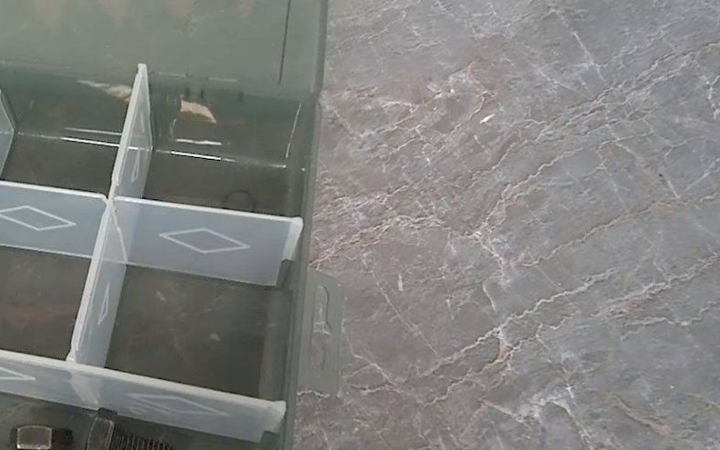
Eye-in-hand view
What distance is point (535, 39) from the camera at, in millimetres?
379 mm
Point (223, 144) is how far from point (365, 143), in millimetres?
73 mm
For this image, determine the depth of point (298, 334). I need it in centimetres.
21.8 cm
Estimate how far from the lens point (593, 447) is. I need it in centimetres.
27.6 cm
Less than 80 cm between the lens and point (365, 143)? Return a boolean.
true
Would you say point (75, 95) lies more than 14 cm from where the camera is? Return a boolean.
true
